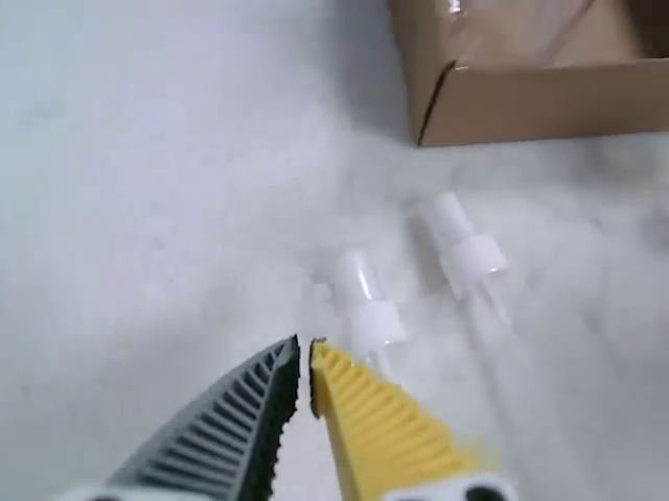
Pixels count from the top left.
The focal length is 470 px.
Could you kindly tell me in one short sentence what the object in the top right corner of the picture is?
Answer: It is a brown cardboard box.
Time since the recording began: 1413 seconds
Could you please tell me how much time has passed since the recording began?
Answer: 1413 seconds
Does the surface at (x=643, y=255) fall at a range of less than 30 cm from the camera? (yes/no)
Answer: yes
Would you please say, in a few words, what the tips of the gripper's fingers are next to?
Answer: A white plastic nozzle-like piece
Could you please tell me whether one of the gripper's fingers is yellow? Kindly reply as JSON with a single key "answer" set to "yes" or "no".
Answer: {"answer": "yes"}
